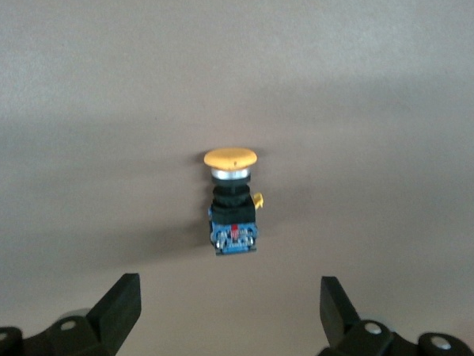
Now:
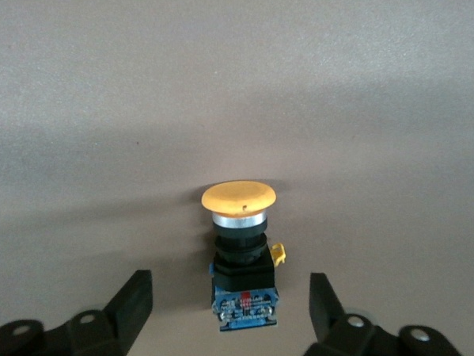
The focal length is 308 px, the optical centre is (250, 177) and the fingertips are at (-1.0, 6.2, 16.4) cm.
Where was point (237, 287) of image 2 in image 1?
[229, 222]
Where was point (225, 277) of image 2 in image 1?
[220, 215]
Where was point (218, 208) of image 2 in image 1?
[215, 163]
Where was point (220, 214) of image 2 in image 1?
[217, 168]
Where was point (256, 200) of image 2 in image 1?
[244, 158]
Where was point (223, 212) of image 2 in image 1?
[219, 167]
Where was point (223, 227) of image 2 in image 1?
[219, 178]
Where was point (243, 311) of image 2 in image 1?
[232, 240]
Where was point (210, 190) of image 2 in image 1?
[210, 153]
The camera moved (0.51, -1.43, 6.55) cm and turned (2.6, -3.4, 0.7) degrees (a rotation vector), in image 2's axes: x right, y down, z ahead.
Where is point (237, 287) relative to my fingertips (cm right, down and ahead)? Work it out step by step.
Same point in image 1: (229, 222)
Lens distortion: small
Without the rotation = (229, 222) rotated by (-2.6, 3.4, -0.7) degrees = (248, 236)
Parallax in y = 236 − 287 = -51 px
Pixels from centre = 236 − 177 = 59 px
Depth = (focal length × move down − pixels from centre × move ahead) ÷ parallax = (308 × (-1.43) − 59 × 6.55) ÷ (-51) = (-440.44 − 386.45) ÷ (-51) = -826.89 ÷ (-51) = 16.2 cm
Right of the camera = (x − centre x) × depth ÷ focal length = (237 − 250) × 16.2 ÷ 308 = -0.7 cm
Down from the camera = (y − centre y) × depth ÷ focal length = (287 − 177) × 16.2 ÷ 308 = 5.8 cm
From the fingertips = (right, down, depth) − fingertips = (-0.7, 5.8, 16.2) − (-1.0, 6.2, 16.4) = (0.3, -0.4, -0.2) cm
Between the fingers? yes
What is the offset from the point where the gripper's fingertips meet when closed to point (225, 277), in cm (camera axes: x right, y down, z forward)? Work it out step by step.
Same point in image 1: (220, 215)
Lens distortion: small
Without the rotation = (220, 215) rotated by (-2.6, 3.4, -0.7) degrees = (239, 229)
Parallax in y = 229 − 277 = -48 px
Pixels from centre = 229 − 177 = 52 px
Depth = (focal length × move down − pixels from centre × move ahead) ÷ parallax = (308 × (-1.43) − 52 × 6.55) ÷ (-48) = (-440.44 − 340.6) ÷ (-48) = -781.04 ÷ (-48) = 16.3 cm
Right of the camera = (x − centre x) × depth ÷ focal length = (225 − 250) × 16.3 ÷ 308 = -1.3 cm
Down from the camera = (y − centre y) × depth ÷ focal length = (277 − 177) × 16.3 ÷ 308 = 5.3 cm
From the fingertips = (right, down, depth) − fingertips = (-1.3, 5.3, 16.3) − (-1.0, 6.2, 16.4) = (-0.3, -0.9, -0.1) cm
Between the fingers? yes
